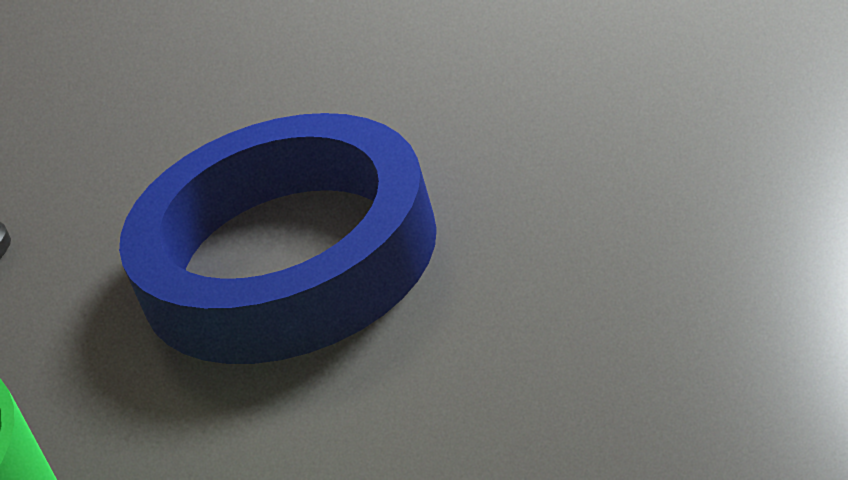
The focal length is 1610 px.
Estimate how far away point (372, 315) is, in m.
0.515
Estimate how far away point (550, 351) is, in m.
0.486
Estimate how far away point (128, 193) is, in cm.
61.0
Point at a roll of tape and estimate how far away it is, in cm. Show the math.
Pixel: (300, 292)
Edges: (134, 291), (425, 187)
Apparent size = sqrt((425 - 134)^2 + (291 - 187)^2) = 309 px
Real size ≈ 10.0 cm
Depth = focal length * real size / apparent size = 1610 * 10.0 / 309 = 52.1 cm
